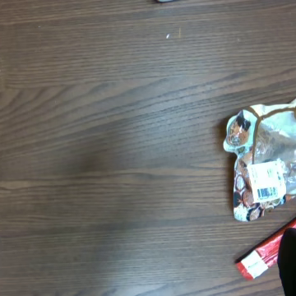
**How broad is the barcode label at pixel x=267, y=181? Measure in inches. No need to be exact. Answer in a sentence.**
The breadth of the barcode label at pixel x=267, y=181 is about 2 inches.

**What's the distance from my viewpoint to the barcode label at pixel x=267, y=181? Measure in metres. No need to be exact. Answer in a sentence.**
The barcode label at pixel x=267, y=181 has a depth from the camera of 0.34 metres.

